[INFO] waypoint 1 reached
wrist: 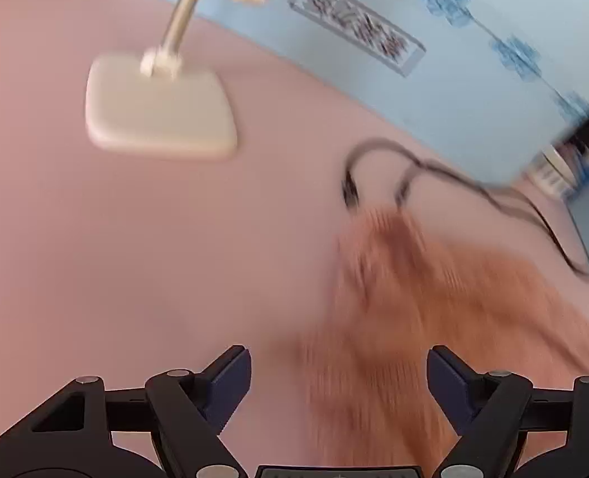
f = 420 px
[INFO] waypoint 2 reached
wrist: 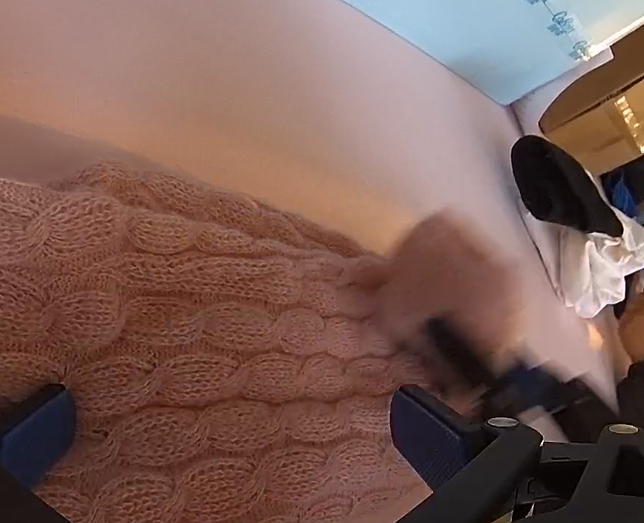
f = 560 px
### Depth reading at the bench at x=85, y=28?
21.5 cm

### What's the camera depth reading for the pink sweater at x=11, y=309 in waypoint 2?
11.7 cm

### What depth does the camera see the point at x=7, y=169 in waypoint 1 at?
17.6 cm

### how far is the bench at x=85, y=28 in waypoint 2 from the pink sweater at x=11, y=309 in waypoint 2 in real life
15.5 cm

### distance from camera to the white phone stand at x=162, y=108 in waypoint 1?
24.6 cm

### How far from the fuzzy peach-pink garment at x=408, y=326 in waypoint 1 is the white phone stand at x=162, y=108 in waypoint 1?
20.1 cm

